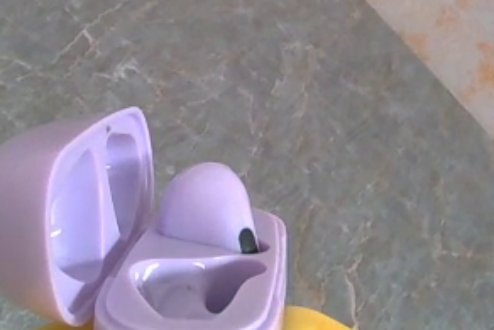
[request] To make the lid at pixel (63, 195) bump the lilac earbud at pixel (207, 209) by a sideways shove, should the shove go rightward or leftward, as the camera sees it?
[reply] rightward
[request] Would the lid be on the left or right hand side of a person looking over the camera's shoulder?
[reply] left
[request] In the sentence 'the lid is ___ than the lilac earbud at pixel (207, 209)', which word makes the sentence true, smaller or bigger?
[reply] bigger
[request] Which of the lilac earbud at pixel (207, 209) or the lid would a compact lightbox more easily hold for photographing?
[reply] the lilac earbud
